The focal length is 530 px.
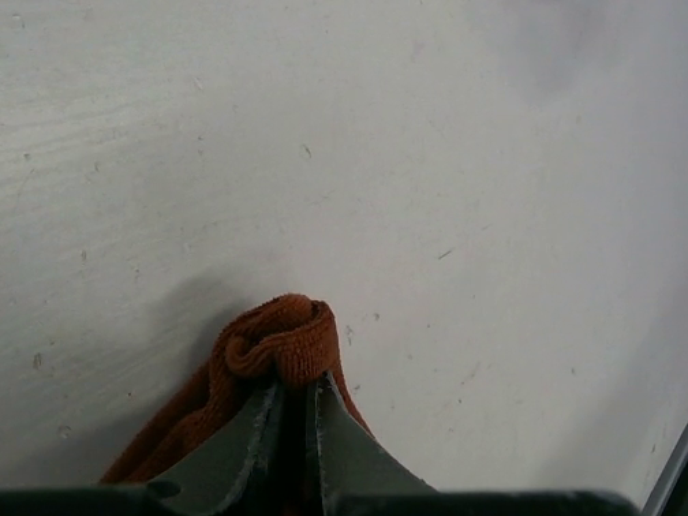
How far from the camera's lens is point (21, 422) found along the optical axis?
119 mm

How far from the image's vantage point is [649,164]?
0.40 meters

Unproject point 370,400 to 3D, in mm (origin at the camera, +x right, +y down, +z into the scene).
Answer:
(10, 54, 197)

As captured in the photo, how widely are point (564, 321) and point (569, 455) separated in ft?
0.27

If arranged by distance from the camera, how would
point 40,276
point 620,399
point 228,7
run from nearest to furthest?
point 40,276 → point 228,7 → point 620,399

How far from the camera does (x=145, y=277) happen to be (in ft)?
0.46

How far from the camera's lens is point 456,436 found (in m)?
0.23

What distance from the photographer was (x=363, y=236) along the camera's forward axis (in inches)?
7.71

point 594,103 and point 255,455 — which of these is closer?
point 255,455

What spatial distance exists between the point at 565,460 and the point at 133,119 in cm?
29.4

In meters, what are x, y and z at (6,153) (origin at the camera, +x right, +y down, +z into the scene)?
(-0.076, -0.024, 0.119)

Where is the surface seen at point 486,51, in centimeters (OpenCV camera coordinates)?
(6.6, -9.5, 25.1)

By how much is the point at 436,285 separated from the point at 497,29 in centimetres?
12.9

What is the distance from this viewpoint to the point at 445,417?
229mm

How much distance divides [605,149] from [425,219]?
188 mm

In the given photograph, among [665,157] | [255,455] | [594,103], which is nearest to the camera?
[255,455]

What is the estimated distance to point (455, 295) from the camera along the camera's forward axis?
23.4 cm

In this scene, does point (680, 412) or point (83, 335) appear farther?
point (680, 412)

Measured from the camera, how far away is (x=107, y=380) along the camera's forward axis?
132 millimetres

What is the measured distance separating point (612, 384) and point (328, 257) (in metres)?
0.27

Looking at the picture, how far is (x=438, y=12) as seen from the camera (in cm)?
22.7

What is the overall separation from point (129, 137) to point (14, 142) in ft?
0.09

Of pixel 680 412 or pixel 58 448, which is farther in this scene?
pixel 680 412
